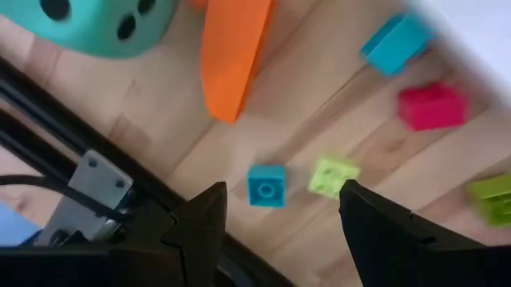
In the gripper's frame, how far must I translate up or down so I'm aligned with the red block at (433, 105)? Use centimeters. 2.4 up
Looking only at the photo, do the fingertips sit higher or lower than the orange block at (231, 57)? lower
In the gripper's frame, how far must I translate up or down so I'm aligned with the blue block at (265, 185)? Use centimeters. 5.3 down
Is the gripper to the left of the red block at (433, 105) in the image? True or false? true
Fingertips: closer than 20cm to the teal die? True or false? true
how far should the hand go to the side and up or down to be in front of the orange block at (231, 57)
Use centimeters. 2.8 left, then 5.2 up
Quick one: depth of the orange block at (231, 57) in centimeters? 17.3
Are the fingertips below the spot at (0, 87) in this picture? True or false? true
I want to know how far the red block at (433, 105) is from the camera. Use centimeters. 16.4
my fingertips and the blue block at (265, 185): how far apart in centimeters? 11.4
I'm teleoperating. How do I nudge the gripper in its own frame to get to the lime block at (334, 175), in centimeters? 5.1 right, then 3.9 down, then 9.2 forward
